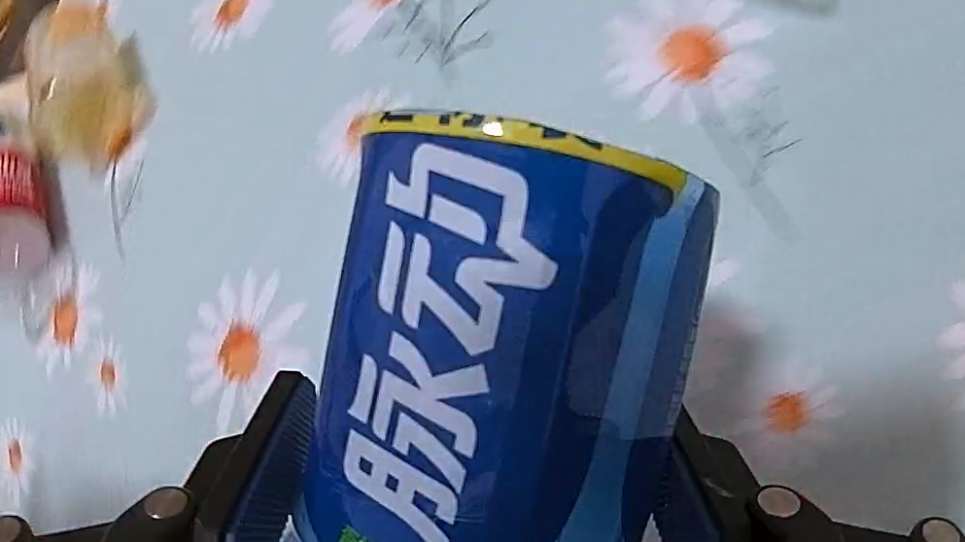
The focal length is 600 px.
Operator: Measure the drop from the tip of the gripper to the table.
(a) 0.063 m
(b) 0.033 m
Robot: (a)
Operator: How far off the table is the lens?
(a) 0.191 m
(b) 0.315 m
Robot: (a)
